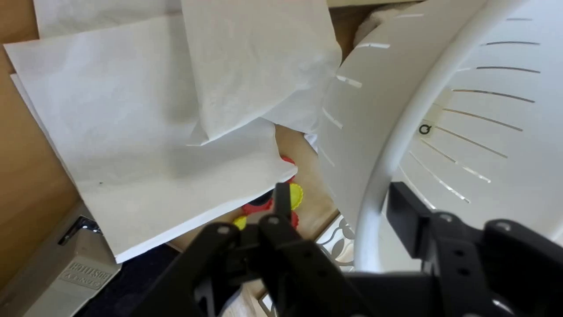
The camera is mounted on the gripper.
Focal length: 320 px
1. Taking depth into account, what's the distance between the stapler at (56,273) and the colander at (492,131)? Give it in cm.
37.3 cm
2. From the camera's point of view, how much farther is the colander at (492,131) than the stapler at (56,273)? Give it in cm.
11.5 cm
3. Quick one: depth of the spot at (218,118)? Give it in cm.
22.4 cm
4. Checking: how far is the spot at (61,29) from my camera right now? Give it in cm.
19.3 cm
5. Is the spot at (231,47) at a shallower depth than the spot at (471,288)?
Nope
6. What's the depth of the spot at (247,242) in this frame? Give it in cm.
11.7 cm
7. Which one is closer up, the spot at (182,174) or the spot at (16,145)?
The spot at (16,145)
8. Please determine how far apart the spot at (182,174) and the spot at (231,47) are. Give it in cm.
10.7 cm
